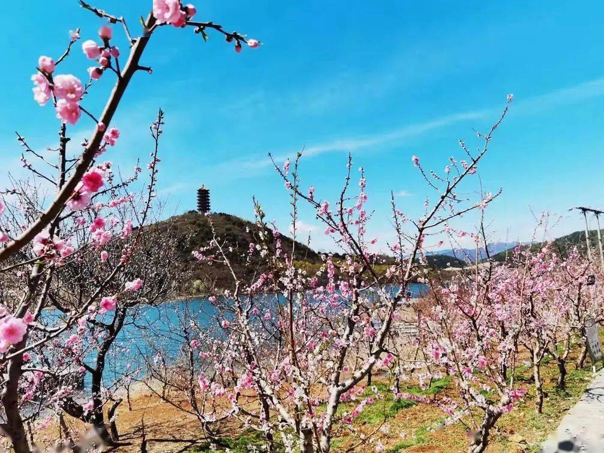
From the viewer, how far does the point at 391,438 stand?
748 centimetres

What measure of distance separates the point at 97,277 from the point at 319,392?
21.9 feet

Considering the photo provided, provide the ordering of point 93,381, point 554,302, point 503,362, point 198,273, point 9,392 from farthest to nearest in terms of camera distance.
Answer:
point 198,273, point 554,302, point 93,381, point 503,362, point 9,392

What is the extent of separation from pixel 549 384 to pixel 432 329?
124 inches

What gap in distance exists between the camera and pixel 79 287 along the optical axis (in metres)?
8.80

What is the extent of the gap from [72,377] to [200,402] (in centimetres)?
474

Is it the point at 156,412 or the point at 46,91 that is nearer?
the point at 46,91

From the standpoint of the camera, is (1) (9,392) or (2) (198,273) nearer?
(1) (9,392)

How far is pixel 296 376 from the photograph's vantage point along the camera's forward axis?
10.8 ft

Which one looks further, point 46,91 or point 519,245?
point 519,245

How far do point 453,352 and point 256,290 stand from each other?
16.8 feet

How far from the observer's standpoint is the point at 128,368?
12.7 metres

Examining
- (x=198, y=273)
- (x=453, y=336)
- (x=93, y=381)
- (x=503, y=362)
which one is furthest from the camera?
(x=198, y=273)

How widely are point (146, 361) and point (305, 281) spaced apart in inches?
214

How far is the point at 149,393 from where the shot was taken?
1503 centimetres

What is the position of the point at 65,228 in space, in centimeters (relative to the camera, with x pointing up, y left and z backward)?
(-6, 492, -779)

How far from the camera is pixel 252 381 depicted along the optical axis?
5.07m

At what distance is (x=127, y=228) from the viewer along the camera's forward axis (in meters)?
4.44

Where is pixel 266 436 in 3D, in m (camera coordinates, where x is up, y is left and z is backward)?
(-3.44, 0.59, -6.17)

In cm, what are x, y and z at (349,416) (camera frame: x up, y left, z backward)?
(-252, -63, -500)

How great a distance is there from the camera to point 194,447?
330 inches

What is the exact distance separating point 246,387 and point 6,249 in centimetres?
439

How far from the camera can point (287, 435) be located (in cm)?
371
